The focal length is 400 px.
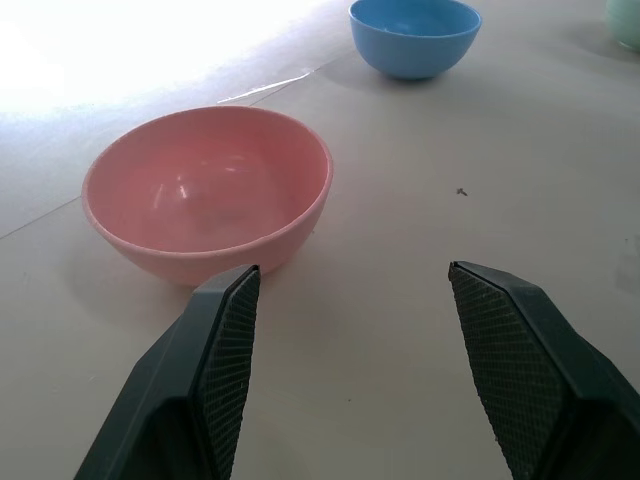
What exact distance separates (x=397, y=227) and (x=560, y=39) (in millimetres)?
383

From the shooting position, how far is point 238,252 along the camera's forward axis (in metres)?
0.164

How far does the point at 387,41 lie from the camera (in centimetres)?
36.0

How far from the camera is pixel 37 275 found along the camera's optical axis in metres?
0.225

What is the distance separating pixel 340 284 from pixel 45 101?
34.1 centimetres

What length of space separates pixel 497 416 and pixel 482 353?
0.51 inches

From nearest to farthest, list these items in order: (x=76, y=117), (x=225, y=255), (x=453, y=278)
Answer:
(x=453, y=278), (x=225, y=255), (x=76, y=117)

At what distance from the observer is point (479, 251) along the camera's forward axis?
0.238 m

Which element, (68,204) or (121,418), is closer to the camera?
(121,418)

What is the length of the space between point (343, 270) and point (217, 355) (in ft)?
0.535

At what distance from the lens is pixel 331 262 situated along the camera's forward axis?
231mm

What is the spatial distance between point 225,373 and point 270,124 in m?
0.200

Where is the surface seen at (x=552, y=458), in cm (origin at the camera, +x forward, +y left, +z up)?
(6.2, -3.7, -3.5)

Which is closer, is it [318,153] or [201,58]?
[318,153]

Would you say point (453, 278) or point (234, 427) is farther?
point (453, 278)

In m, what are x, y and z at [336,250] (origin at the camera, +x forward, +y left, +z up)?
(0.237, -0.010, -0.005)

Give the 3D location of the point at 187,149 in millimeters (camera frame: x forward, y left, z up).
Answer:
(253, 85, 59)

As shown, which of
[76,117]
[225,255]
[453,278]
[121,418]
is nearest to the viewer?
[121,418]

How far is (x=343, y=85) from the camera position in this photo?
0.380 m

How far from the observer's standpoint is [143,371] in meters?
0.063

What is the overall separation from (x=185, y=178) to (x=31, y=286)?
0.106m

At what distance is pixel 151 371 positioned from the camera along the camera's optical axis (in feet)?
0.206

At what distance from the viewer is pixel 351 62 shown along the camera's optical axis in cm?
41.2
